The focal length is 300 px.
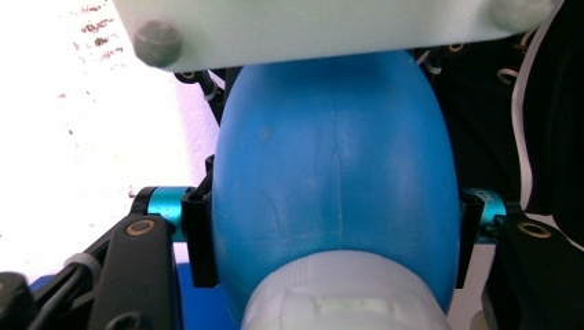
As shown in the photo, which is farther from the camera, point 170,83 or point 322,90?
point 170,83

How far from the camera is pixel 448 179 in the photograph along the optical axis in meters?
0.073

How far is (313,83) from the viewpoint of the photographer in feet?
0.235

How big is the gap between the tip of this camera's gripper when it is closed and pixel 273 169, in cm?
4.6

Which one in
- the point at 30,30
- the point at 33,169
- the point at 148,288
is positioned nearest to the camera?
the point at 148,288

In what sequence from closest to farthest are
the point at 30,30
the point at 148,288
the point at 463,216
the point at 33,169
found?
1. the point at 148,288
2. the point at 463,216
3. the point at 30,30
4. the point at 33,169

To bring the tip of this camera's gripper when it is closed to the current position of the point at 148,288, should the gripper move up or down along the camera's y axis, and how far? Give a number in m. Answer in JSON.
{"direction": "down", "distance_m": 0.017}

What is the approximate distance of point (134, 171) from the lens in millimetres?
272

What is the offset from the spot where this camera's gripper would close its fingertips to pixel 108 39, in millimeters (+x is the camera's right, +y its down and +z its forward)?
(-158, -108, 126)

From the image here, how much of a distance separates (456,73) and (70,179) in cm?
40.9

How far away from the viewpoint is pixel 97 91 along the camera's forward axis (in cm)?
25.1

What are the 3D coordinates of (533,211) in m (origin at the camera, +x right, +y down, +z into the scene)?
(0.305, 0.059, 0.371)

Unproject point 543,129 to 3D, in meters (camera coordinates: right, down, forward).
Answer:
(0.258, -0.035, 0.302)

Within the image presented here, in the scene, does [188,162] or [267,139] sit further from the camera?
[188,162]

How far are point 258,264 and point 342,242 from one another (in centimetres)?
1.9

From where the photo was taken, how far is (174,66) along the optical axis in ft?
0.172

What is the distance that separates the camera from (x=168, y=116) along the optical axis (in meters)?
0.256

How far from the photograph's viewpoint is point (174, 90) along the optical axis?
0.816 feet

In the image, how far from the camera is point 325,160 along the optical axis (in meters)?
0.068

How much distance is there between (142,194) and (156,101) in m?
0.187

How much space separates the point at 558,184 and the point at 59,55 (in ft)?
1.597

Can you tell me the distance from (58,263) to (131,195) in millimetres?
121

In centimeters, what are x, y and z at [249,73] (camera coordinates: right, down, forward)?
(-1.1, -2.4, 7.8)

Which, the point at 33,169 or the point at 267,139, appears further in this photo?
the point at 33,169

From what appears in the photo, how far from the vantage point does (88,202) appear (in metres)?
0.284

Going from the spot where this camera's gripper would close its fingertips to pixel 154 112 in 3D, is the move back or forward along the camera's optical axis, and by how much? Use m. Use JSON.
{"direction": "forward", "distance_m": 0.142}

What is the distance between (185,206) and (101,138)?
0.232m
